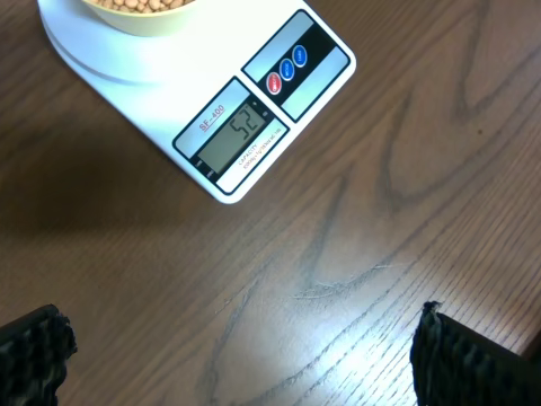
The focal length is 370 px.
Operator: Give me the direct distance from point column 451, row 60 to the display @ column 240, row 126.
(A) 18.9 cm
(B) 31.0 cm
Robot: A
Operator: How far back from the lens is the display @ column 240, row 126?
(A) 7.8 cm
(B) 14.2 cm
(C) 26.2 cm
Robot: C
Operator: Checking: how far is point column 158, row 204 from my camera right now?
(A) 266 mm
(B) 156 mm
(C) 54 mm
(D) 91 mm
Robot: A
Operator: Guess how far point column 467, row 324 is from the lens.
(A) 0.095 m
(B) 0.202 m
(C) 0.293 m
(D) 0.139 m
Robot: C
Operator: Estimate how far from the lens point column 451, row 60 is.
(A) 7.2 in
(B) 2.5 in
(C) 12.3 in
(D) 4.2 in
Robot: C
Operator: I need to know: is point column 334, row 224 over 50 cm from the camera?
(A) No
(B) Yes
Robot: A
